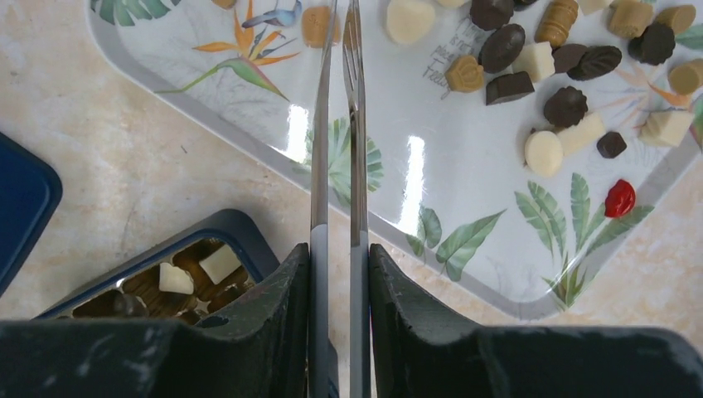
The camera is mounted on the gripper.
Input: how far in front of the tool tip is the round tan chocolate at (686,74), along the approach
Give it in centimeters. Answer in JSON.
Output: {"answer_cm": 17.1}
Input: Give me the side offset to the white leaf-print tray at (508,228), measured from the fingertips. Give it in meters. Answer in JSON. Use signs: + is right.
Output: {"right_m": 0.140}
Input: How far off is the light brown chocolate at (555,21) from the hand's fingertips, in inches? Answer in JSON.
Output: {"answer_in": 9.4}
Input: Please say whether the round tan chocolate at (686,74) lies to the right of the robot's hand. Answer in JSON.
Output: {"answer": true}
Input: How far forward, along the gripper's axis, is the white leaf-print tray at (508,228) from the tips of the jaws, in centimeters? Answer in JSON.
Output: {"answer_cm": 10.1}
